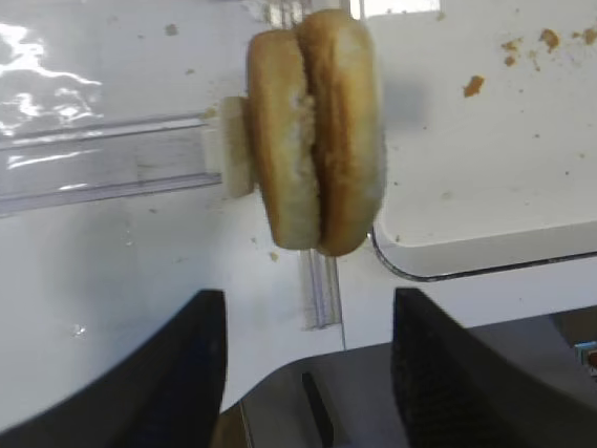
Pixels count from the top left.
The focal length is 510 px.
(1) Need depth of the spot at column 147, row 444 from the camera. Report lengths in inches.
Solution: The camera is 2.6 inches from the spot at column 147, row 444.
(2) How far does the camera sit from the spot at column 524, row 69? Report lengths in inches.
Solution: Depth: 10.1 inches.
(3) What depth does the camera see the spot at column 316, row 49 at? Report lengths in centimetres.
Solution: 16.7 centimetres, roughly.
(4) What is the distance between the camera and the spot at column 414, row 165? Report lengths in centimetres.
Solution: About 25.9 centimetres from the camera.
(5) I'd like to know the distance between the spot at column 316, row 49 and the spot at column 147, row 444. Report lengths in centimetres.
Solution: About 13.4 centimetres.
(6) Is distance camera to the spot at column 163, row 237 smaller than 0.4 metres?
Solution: Yes.
